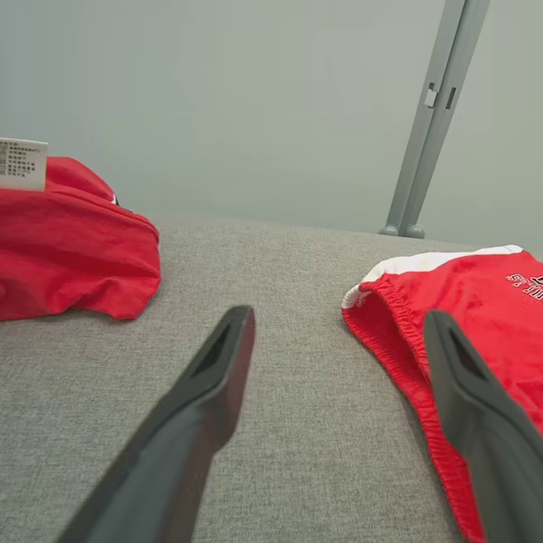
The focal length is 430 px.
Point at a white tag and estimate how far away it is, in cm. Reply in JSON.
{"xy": [17, 153], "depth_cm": 21.9}
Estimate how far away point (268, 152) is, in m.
0.689
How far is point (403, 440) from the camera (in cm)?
23.5
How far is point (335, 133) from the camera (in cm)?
68.8
